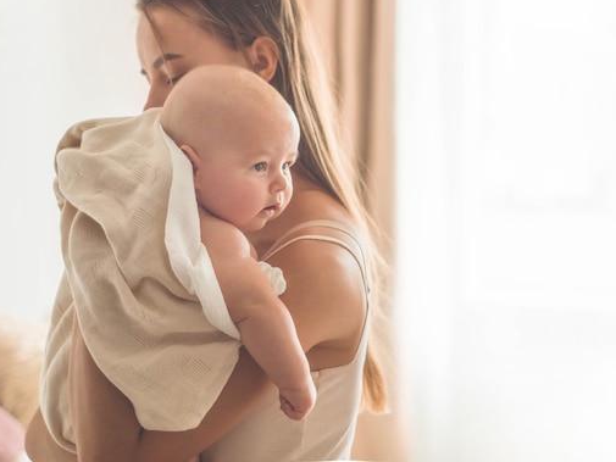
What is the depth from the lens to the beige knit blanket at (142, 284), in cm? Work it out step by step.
Edges: (92, 119), (148, 430)
True size parallel to the image plane ≈ 32.8 cm
Size in the image = √((148 − 92)² + (430 − 119)²) = 316 px
Focal length ≈ 920 px
Distance from the camera = focal length × true size / size in the image = 920 × 32.8 / 316 = 95.5 cm
